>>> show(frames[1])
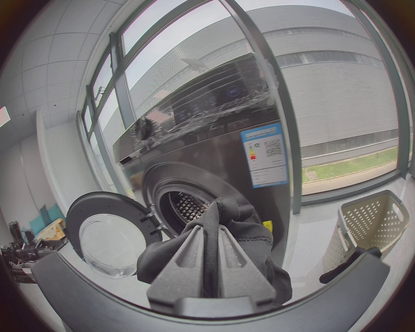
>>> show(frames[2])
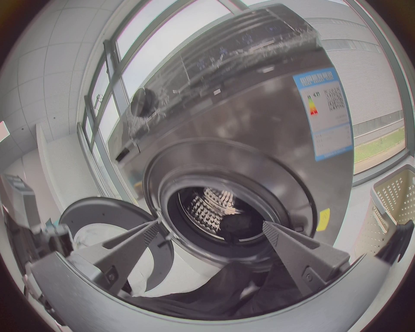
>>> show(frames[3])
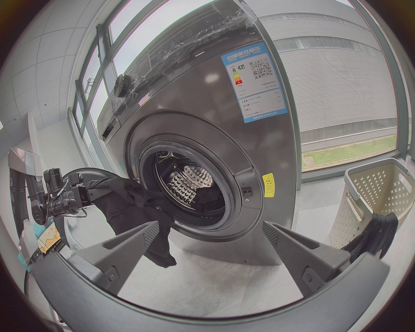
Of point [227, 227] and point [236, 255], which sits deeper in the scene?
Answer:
I think point [236, 255].
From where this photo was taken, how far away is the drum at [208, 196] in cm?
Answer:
The depth is 43.4 centimetres.
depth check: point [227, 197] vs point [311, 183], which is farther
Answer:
Point [311, 183].
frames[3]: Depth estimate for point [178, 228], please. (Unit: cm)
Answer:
The depth is 43.3 centimetres.
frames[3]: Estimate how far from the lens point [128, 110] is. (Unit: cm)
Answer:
It's 22.6 centimetres away.
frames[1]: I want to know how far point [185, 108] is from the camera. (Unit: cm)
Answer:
About 20.0 centimetres.
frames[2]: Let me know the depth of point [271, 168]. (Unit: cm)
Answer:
14.5 centimetres.
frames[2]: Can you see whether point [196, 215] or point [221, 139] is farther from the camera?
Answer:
Point [196, 215] is the farther one.
